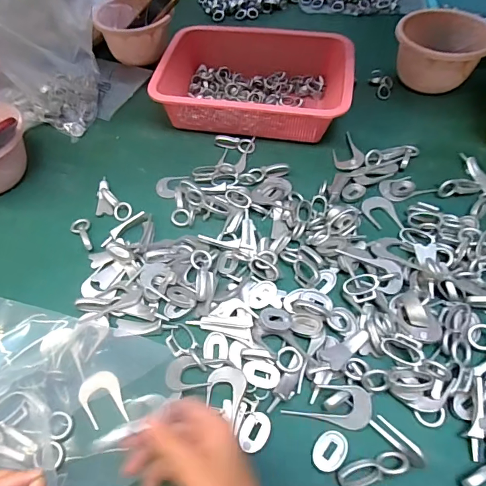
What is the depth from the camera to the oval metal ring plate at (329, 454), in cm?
38.0
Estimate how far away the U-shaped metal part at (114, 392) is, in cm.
42.4
